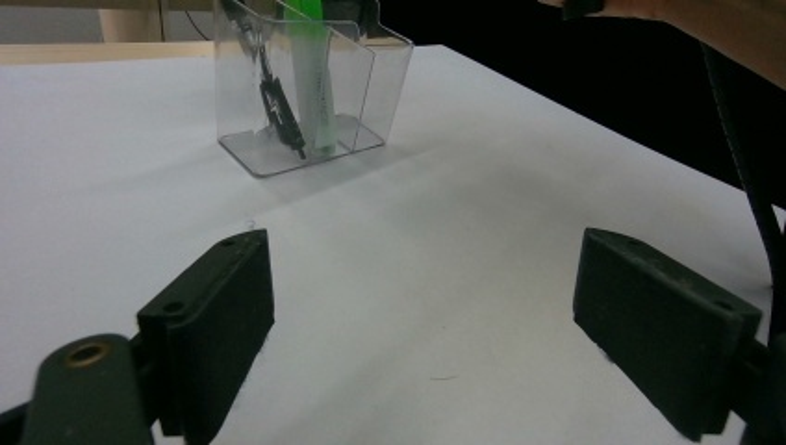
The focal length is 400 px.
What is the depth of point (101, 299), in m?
0.173
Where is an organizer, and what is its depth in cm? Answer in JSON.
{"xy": [312, 73], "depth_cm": 24.3}
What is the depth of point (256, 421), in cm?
15.1
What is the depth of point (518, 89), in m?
0.574
